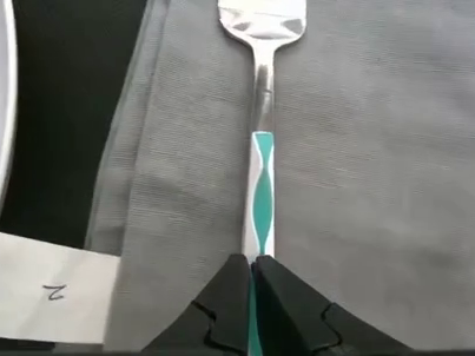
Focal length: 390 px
If the camera image were accidentally flipped horizontally twice, which side of the gripper would the paper tag at (38, 284) be on, left or right?
1: left
2: right
1
If I flick the paper tag at (38, 284) sideways toward whichever left-or-right border of the image is closest, does it go right or left?
1: right
2: left
2
